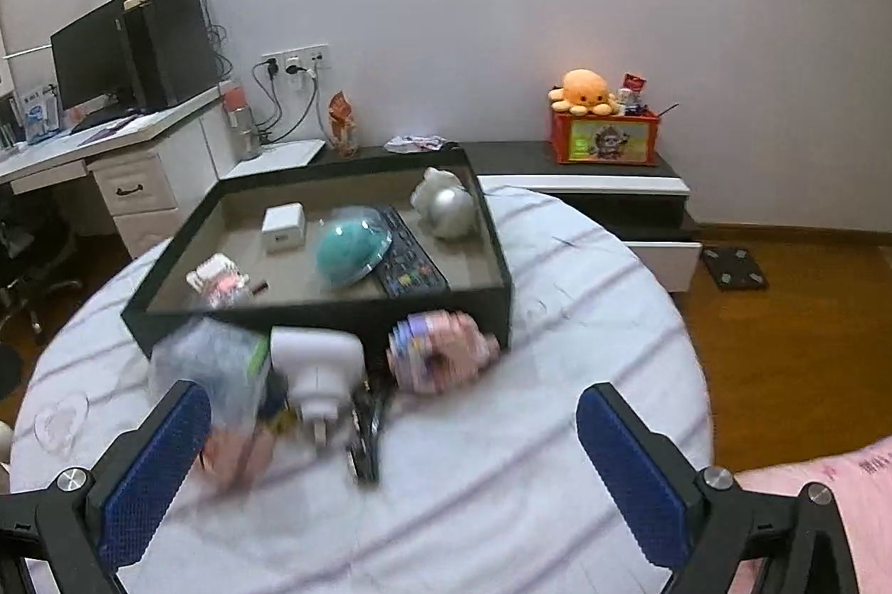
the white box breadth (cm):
4
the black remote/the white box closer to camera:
black remote
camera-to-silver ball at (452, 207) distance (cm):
38
